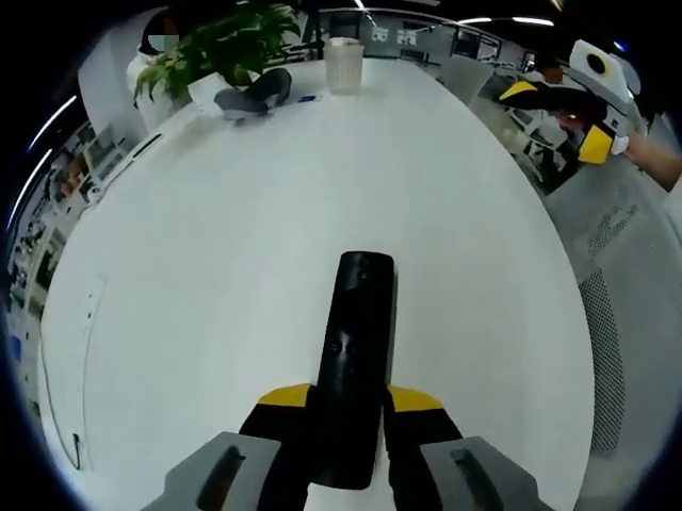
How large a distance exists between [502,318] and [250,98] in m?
0.469

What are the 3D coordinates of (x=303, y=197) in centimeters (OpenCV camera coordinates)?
(-4.8, -7.4, 20.0)

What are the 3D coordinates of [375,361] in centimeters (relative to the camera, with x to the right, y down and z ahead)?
(1.1, 4.4, 10.9)

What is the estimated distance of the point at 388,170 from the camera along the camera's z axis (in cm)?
22.0

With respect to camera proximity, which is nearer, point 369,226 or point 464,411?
point 464,411

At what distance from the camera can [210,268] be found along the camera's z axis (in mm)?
164

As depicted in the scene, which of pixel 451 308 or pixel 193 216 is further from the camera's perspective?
pixel 193 216

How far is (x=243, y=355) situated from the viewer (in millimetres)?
132

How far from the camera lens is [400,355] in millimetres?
133

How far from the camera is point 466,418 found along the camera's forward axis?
110mm

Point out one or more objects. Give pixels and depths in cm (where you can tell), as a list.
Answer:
- potted plant (217,45)
- thin cable (48,396)
- long black remote control (355,351): 11.0 cm
- translucent cup (343,65)
- white table (212,244): 17.6 cm

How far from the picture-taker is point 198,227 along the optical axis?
188 millimetres

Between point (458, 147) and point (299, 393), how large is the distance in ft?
1.106

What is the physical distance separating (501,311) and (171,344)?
0.857 feet

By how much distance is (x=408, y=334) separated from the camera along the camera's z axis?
0.139 metres

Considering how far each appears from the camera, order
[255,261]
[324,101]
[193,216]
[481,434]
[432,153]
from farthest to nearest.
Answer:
1. [324,101]
2. [432,153]
3. [193,216]
4. [255,261]
5. [481,434]

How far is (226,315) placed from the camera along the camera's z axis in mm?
145

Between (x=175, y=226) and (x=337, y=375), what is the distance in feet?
0.778
